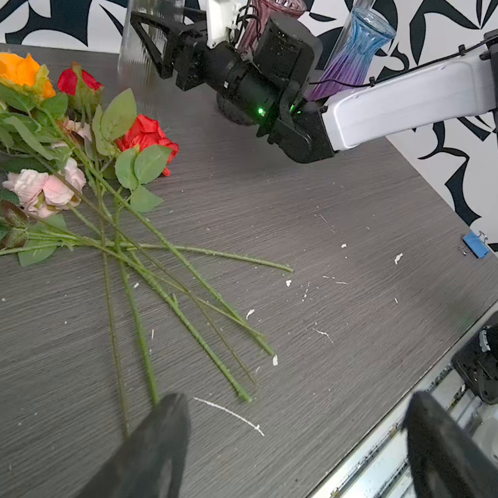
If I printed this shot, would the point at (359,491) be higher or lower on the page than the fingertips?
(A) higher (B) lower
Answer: (B)
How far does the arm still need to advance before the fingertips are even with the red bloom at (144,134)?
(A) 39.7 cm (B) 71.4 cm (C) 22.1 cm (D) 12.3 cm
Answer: (A)
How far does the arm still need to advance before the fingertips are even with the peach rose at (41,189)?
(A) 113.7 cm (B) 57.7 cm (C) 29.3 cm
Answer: (C)
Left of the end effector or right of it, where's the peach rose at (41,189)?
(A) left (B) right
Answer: (A)
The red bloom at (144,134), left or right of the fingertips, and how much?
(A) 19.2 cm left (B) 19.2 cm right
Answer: (A)
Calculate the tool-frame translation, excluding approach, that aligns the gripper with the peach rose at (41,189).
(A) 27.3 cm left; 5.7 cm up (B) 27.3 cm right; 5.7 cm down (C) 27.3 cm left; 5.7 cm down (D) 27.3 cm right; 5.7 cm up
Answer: (C)
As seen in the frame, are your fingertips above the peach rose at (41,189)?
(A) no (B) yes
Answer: (A)
